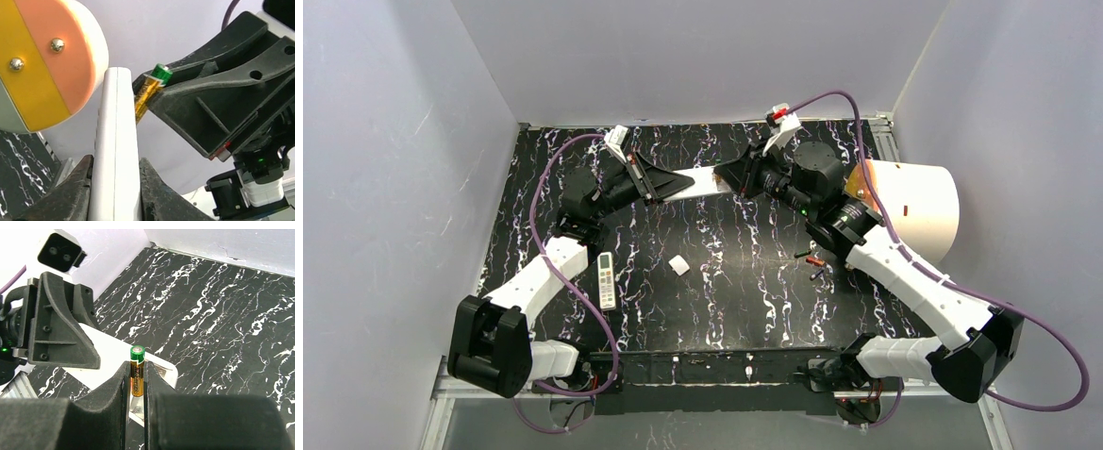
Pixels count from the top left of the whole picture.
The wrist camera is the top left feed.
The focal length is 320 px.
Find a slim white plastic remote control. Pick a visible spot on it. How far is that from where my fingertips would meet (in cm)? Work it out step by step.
Where the fingertips would meet: at (116, 161), depth ~ 14.9 cm
Slim white plastic remote control: at (115, 120), depth ~ 13.4 cm
Forward = object depth - fingertip depth = 13.4 - 14.9 = -1.5 cm
Right of the fingertips ~ 0.0 cm
Down from the fingertips ~ -1.9 cm
Straight-line distance = sqrt(forward**2 + right**2 + down**2) = sqrt((-1.5)**2 + 0.0**2 + (-1.9)**2) = 2.4 cm
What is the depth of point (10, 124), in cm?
53.9
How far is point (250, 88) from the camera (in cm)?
21.7
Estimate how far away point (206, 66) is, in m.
0.211
